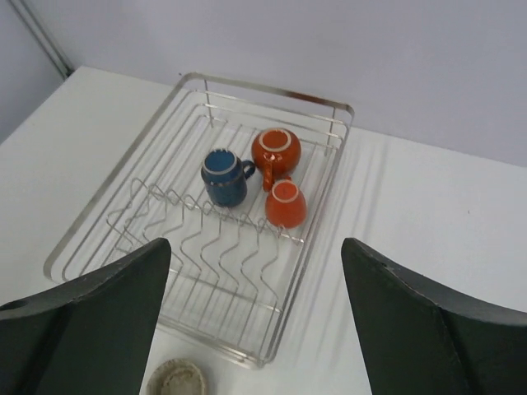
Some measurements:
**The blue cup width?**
75 millimeters

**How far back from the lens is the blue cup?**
459 millimeters

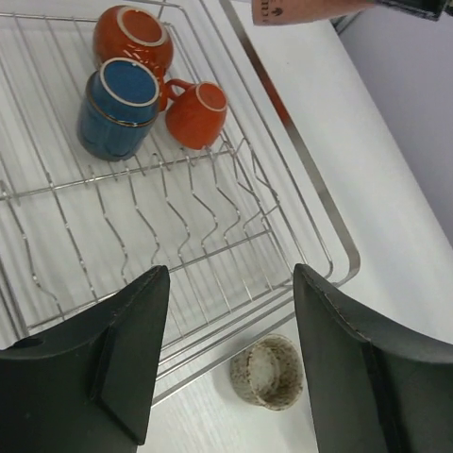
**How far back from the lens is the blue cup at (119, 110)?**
307 millimeters

